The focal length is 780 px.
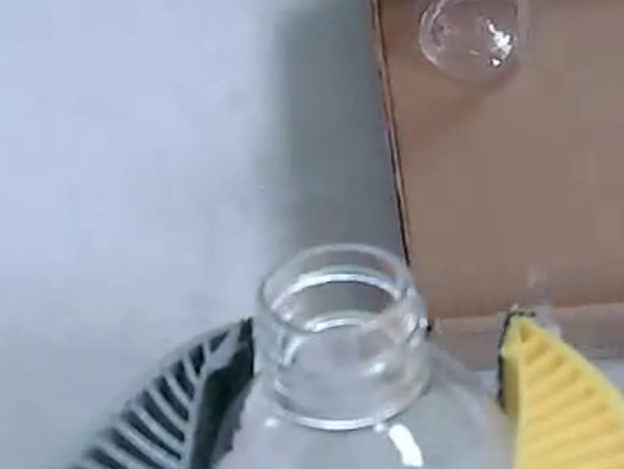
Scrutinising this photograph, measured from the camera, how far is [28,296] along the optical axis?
0.813 ft

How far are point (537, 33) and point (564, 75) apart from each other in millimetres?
19

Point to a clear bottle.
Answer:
(339, 388)

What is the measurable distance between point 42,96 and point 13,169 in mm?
29

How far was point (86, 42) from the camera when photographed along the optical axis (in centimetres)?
28.2

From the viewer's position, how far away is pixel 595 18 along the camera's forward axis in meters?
0.267

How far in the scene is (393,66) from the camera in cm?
27.0

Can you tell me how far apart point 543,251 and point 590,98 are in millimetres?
59

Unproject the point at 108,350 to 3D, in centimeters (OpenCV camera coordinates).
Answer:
(-6.1, 3.5, 23.9)

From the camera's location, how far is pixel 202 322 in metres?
0.238

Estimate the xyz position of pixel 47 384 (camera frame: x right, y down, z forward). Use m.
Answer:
(-0.078, 0.044, 0.237)

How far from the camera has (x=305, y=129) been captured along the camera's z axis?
259 mm

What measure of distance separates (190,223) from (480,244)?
9.1 centimetres

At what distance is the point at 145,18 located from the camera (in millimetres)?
284

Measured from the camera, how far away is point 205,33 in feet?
0.915
